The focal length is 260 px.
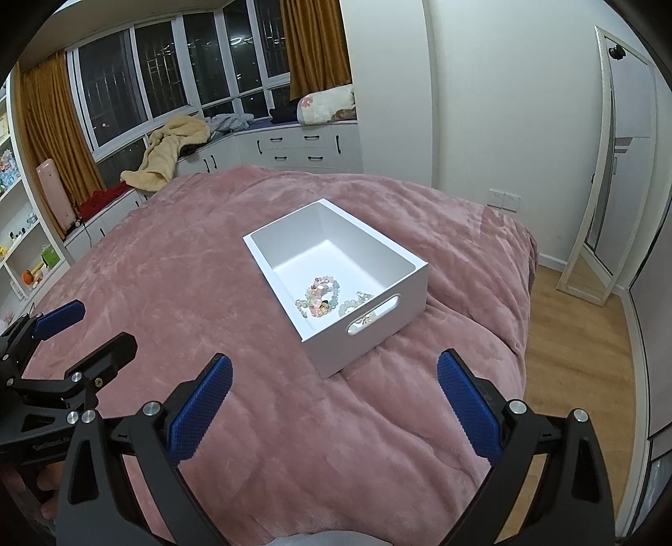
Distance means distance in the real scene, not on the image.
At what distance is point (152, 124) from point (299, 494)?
2.846m

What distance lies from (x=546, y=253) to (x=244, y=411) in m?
1.560

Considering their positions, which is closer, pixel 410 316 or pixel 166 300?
pixel 410 316

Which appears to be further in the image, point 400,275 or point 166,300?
point 166,300

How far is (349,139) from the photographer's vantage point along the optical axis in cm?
152.2

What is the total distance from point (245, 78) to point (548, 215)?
3.090 metres

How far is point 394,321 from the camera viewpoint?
35.1cm

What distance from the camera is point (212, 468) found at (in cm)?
24.8

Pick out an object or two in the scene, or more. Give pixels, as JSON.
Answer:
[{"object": "white open box", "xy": [403, 275]}]

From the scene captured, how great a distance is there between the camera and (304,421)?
0.278 meters

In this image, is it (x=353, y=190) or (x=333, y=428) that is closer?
(x=333, y=428)

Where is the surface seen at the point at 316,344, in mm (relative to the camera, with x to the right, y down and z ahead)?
(-23, 74, 288)

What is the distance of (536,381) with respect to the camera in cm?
73.2

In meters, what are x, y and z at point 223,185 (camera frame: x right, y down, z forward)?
(-0.418, -0.345, 0.849)

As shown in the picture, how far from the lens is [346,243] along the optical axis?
0.490 meters

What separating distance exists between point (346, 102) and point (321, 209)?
1.263 metres

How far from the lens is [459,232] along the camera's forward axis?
18.70 inches

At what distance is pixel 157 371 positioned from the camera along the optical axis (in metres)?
0.375
